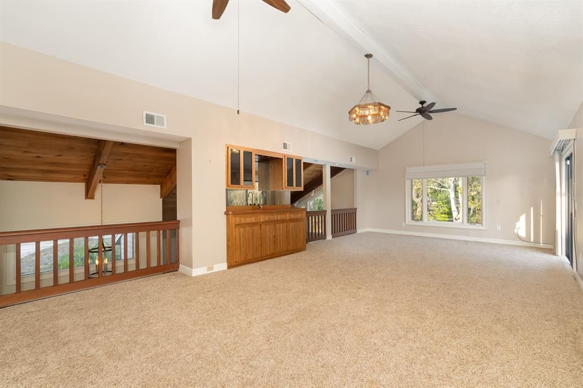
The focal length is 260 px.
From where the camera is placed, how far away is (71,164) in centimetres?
495

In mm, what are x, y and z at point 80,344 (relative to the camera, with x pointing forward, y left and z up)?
(2191, 1756, -1249)

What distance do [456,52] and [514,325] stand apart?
3.08 m

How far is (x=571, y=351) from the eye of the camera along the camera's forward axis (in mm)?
2043

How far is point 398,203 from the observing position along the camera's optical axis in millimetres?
8328

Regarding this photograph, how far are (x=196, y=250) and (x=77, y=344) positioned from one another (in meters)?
1.99

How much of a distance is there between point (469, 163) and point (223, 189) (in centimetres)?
642

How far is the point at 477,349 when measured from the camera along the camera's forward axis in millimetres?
2070

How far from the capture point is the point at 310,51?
398 centimetres

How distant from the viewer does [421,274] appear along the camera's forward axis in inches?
158

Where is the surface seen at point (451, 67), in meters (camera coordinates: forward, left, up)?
(3.81, -2.30, 1.83)

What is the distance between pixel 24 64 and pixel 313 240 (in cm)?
605

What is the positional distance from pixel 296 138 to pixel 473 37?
11.7ft

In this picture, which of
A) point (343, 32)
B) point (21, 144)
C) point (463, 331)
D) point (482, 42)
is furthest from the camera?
point (21, 144)

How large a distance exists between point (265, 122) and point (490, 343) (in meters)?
4.52

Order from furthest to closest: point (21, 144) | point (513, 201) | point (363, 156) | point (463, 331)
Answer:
point (363, 156), point (513, 201), point (21, 144), point (463, 331)

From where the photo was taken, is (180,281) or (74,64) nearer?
(74,64)

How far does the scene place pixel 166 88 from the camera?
12.4ft

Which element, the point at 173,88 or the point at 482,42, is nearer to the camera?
the point at 482,42

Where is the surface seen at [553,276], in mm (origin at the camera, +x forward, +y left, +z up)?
(3922, -3896, -1220)

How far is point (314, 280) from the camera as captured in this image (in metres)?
3.79

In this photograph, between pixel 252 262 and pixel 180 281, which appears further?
pixel 252 262

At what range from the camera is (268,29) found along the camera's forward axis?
11.2ft
